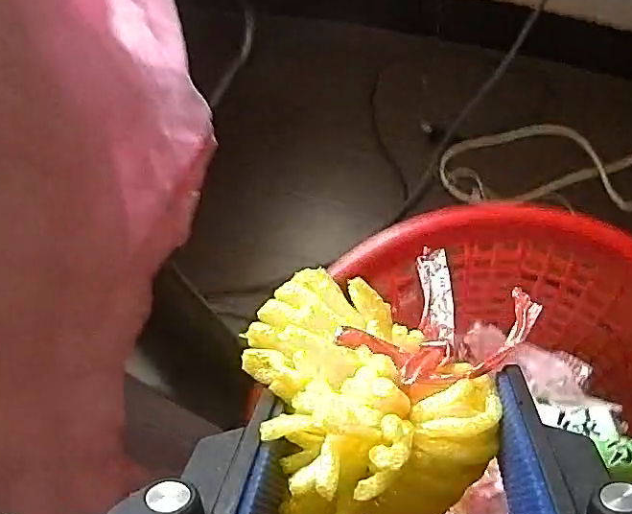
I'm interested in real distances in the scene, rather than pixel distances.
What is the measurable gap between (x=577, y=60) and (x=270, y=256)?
2.160 ft

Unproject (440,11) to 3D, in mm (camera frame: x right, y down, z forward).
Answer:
(220, -451, 999)

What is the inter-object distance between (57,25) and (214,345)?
0.954 feet

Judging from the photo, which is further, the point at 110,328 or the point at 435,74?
the point at 435,74

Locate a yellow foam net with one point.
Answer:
(364, 419)

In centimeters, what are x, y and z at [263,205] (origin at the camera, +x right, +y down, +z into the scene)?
(-8.6, -8.3, 95.7)

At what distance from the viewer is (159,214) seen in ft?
0.898

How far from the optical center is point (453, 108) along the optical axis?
98.7 centimetres

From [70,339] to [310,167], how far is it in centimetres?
78.9

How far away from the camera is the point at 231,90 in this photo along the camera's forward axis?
106.6 cm

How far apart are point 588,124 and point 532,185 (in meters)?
0.172

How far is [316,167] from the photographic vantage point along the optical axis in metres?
0.974

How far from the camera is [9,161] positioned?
16.9 centimetres

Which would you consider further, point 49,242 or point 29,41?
point 49,242

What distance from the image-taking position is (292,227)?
93.3 centimetres

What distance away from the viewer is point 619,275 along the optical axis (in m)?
0.242

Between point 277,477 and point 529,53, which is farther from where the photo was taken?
point 529,53

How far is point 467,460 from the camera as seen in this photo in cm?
9.9
